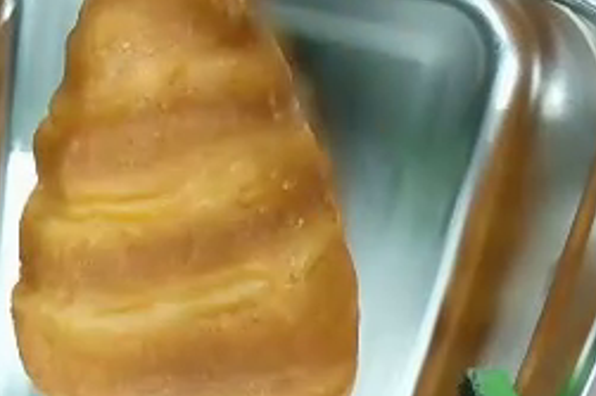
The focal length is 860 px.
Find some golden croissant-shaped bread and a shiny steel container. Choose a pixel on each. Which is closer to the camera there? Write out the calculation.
Golden croissant-shaped bread: at (184, 307), depth ≈ 14.5 cm
Shiny steel container: at (490, 100), depth ≈ 16.9 cm
Compare the depths: 14.5 < 16.9
Answer: golden croissant-shaped bread
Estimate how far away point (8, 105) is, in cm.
17.8
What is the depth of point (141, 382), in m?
0.147
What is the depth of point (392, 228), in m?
0.180
